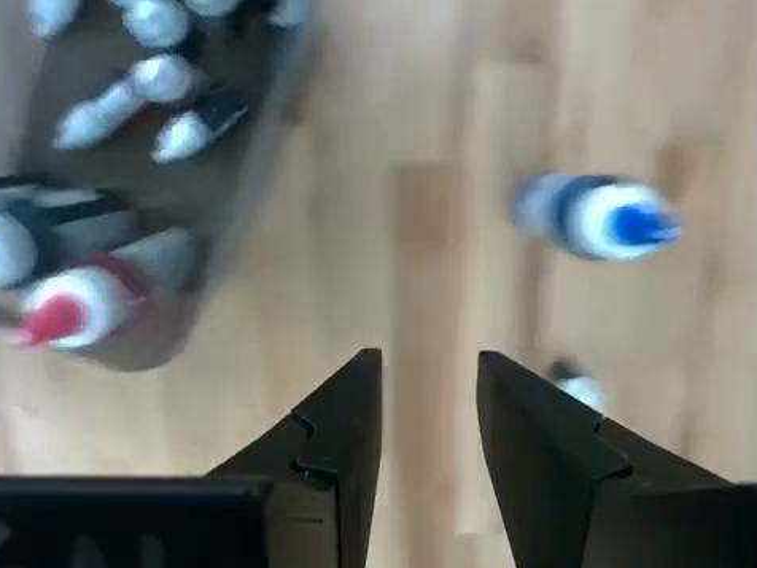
Which of the white-capped bottle @ 96,296 and the blue-tipped bottle @ 598,213 sits nearer to my fingertips? the blue-tipped bottle
